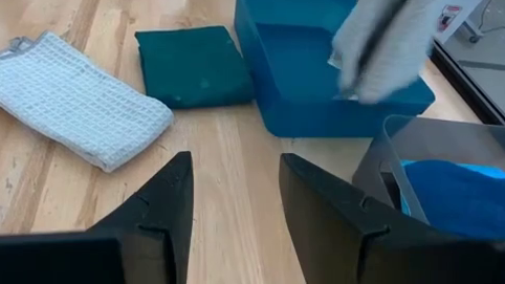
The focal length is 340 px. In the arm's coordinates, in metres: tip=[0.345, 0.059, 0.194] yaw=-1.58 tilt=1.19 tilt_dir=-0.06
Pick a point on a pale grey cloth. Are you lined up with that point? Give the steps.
Pale grey cloth: at (38, 79)
Spot straight below the gripper: below the image
Gap right in the image: about -0.176 m
Gap up in the image: about 0.216 m
Image right, in the arm's axes = (cos(yaw), sin(yaw)) = (cos(-1.58), sin(-1.58)) = (-0.009, -1.000)
Image up, in the arm's axes = (-sin(yaw), cos(yaw)) = (1.000, -0.009)
Move = gap right * image right + gap up * image up = -0.176 * (-0.009, -1.000) + 0.216 * (1.000, -0.009) = (0.218, 0.174) m
Goal = tip + move = (0.345, 0.059) + (0.218, 0.174) = (0.563, 0.233) m
Length of the move = sqrt(0.218^2 + 0.174^2) = 0.279 m
Lined up (within 0.02 m)? 0.279 >= 0.02, so no
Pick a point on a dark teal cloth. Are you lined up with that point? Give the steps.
Dark teal cloth: at (194, 68)
Spot straight below the gripper: below the image
Gap right in the image: about -0.011 m
Gap up in the image: about 0.264 m
Image right, in the arm's axes = (cos(yaw), sin(yaw)) = (cos(-1.58), sin(-1.58)) = (-0.009, -1.000)
Image up, in the arm's axes = (-sin(yaw), cos(yaw)) = (1.000, -0.009)
Move = gap right * image right + gap up * image up = -0.011 * (-0.009, -1.000) + 0.264 * (1.000, -0.009) = (0.264, 0.009) m
Goal = tip + move = (0.345, 0.059) + (0.264, 0.009) = (0.609, 0.068) m
Length of the move = sqrt(0.264^2 + 0.009^2) = 0.264 m
Lined up (within 0.02 m)? 0.264 >= 0.02, so no
